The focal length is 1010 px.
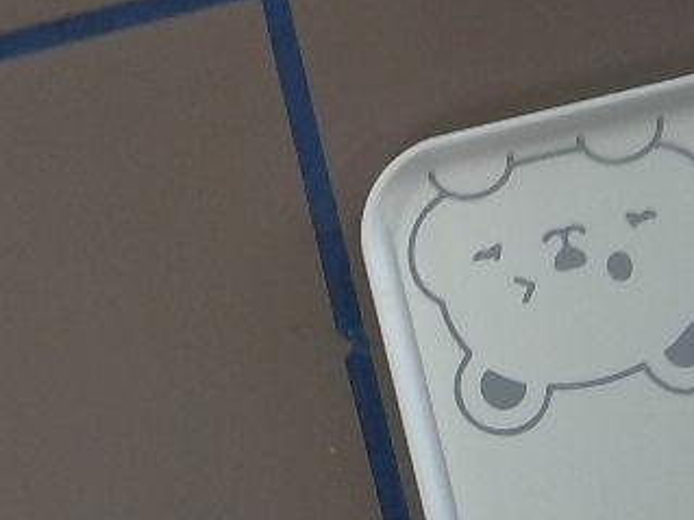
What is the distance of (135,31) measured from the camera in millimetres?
374

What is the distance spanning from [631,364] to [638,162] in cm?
7.4

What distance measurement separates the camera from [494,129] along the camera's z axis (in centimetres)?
35.6

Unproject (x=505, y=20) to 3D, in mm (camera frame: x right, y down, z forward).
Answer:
(58, -88, 365)

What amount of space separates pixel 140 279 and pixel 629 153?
187 mm

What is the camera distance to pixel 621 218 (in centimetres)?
36.8

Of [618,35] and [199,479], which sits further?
[199,479]

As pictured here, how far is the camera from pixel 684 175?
0.36m

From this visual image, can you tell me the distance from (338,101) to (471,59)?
0.05 meters

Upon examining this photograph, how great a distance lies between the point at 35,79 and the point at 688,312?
25.6 centimetres

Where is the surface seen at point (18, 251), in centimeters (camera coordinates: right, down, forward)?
(-12.4, -0.3, 38.4)

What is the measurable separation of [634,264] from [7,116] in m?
0.24

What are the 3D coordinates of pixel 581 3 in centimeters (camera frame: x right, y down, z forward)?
(8.6, -9.3, 36.3)

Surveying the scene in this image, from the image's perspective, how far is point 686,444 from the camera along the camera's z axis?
373 mm

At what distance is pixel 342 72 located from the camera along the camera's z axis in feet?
1.22

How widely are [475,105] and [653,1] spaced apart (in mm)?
74

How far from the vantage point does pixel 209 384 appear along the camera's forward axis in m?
0.38

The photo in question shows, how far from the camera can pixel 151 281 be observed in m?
0.38

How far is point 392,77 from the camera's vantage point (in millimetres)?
370
